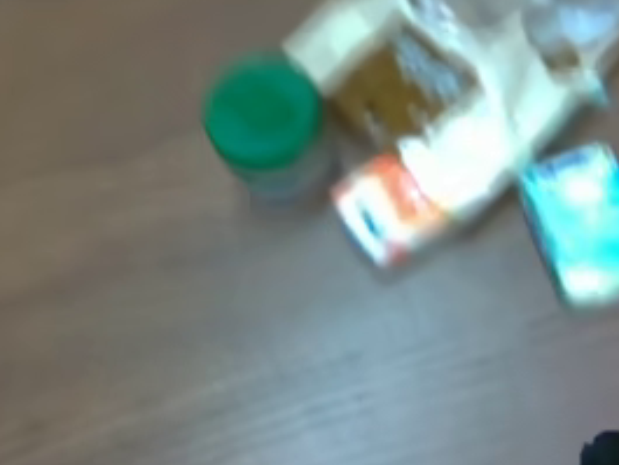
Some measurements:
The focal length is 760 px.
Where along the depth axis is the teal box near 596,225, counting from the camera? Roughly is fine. 42 cm
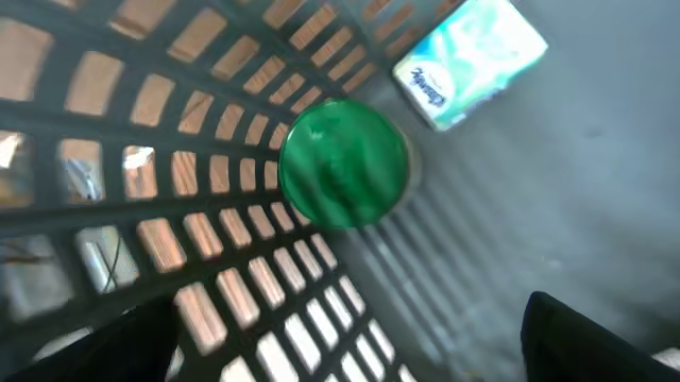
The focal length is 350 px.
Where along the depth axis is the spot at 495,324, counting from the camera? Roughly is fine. 23 cm
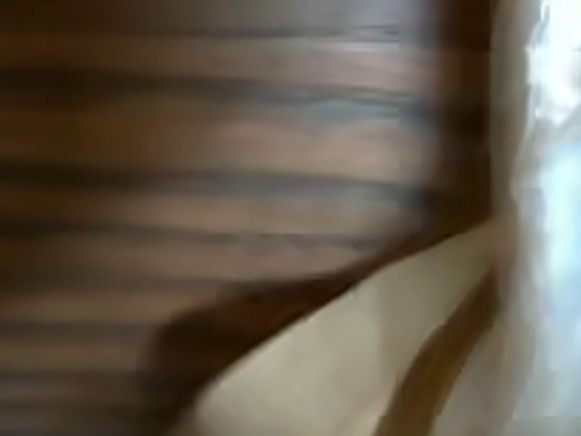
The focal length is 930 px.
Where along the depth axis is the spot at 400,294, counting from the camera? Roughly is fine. 10 cm
